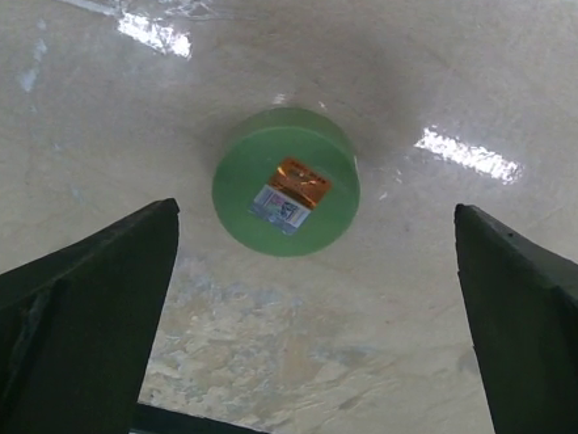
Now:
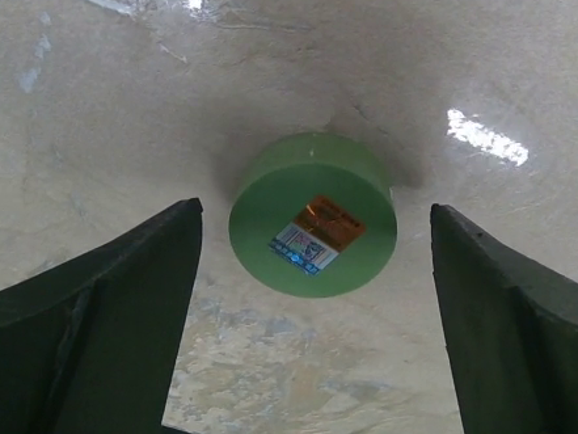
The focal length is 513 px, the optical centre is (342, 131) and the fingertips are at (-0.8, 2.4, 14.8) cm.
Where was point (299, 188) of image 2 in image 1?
[270, 152]
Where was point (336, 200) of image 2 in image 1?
[303, 161]
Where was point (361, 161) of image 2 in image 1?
[323, 127]
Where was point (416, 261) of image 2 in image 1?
[385, 222]
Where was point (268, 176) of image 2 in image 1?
[242, 144]
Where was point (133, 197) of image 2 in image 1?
[125, 182]
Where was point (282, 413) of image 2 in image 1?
[278, 387]
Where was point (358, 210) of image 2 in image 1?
[323, 168]
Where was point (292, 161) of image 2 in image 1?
[263, 129]
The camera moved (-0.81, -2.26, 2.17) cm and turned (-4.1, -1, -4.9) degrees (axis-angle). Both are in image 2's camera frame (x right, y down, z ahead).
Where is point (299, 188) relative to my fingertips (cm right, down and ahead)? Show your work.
In image 1: (270, 152)
Lens distortion: small
With the camera's turn undone = (270, 152) rotated by (4.1, 1, 4.9) degrees = (279, 109)
Parallax in y = 109 - 188 = -79 px
Pixels from centre = 109 - 131 = -22 px
Depth = (focal length × move down - pixels from centre × move ahead) / parallax = (513 × (-2.26) - (-22) × 2.17) / (-79) = (-1159.38 - (-47.74)) / (-79) = -1111.64 / (-79) = 14.1 cm
Right of the camera = (x - centre x) × depth / focal length = (299 - 342) × 14.1 / 513 = -1.2 cm
Down from the camera = (y - centre y) × depth / focal length = (188 - 131) × 14.1 / 513 = 1.6 cm
From the fingertips = (right, down, depth) - fingertips = (-1.2, 1.6, 14.1) - (-0.8, 2.4, 14.8) = (-0.4, -0.8, -0.7) cm
If I closed now, would that point be between the fingertips? maybe
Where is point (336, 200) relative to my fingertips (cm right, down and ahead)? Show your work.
In image 1: (303, 161)
Lens distortion: small
With the camera's turn undone = (303, 161) rotated by (4.1, 1, 4.9) degrees = (311, 121)
Parallax in y = 121 - 200 = -79 px
Pixels from centre = 121 - 131 = -10 px
Depth = (focal length × move down - pixels from centre × move ahead) / parallax = (513 × (-2.26) - (-10) × 2.17) / (-79) = (-1159.38 - (-21.7)) / (-79) = -1137.68 / (-79) = 14.4 cm
Right of the camera = (x - centre x) × depth / focal length = (336 - 342) × 14.4 / 513 = -0.2 cm
Down from the camera = (y - centre y) × depth / focal length = (200 - 131) × 14.4 / 513 = 1.9 cm
From the fingertips = (right, down, depth) - fingertips = (-0.2, 1.9, 14.4) - (-0.8, 2.4, 14.8) = (0.6, -0.5, -0.4) cm
If I closed now, would that point be between the fingertips? yes
